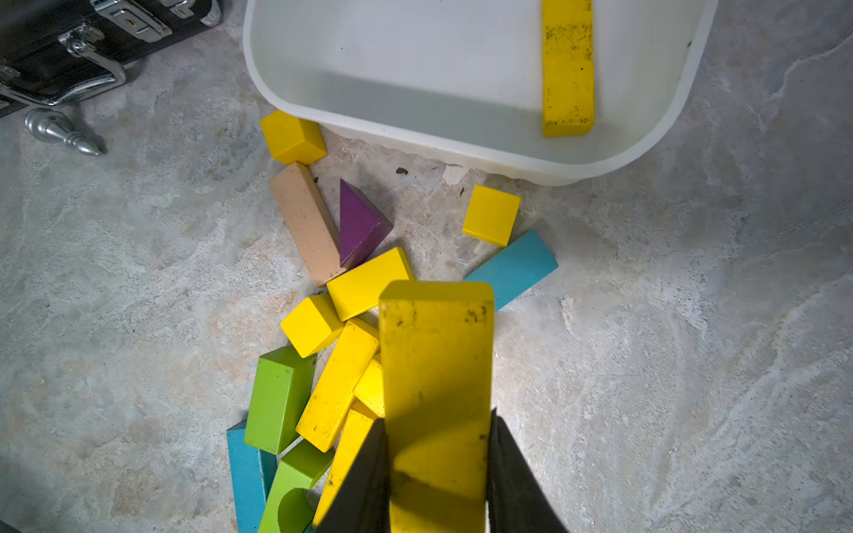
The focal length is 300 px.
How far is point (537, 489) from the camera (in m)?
0.066
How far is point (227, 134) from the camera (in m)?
0.257
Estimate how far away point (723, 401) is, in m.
0.194
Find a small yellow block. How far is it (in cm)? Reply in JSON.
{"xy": [312, 326], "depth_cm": 21.1}
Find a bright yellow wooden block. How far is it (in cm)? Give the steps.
Position in the image: (436, 319)
Opposite edges: (385, 406), (489, 407)
Span in pixels = sqrt((489 - 385)**2 + (407 - 406)**2) = 104 px
Real span ~ 2.7 cm
Distance = focal length * real span / span in pixels = 300 * 2.7 / 104 = 7.8 cm
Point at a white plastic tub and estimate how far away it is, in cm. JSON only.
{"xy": [419, 76], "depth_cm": 22.7}
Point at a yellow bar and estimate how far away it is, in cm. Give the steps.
Position in the image: (558, 113)
Opposite edges: (542, 68), (593, 67)
Span in pixels = sqrt((593 - 542)**2 + (68 - 67)**2) = 51 px
Real span ~ 3.2 cm
Distance = focal length * real span / span in pixels = 300 * 3.2 / 51 = 18.8 cm
